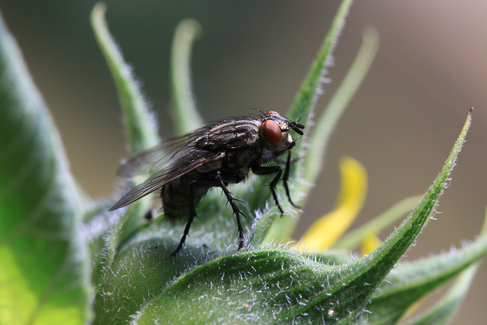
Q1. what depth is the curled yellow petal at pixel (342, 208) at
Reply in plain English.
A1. 4.3 cm, roughly.

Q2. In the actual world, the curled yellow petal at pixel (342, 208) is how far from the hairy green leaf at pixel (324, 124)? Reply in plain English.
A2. About 0.8 cm apart.

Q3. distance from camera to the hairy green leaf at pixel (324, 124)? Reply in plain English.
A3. The camera is 3.8 cm from the hairy green leaf at pixel (324, 124).

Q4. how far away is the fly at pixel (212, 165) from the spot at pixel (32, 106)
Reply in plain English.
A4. The distance is about 1.5 cm.

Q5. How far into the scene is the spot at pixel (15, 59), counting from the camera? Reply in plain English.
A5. The spot at pixel (15, 59) sits about 2.2 cm away.

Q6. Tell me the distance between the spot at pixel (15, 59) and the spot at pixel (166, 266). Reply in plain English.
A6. roughly 1.2 cm

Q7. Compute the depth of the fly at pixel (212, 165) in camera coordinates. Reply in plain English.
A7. It's roughly 3.6 cm from the lens.

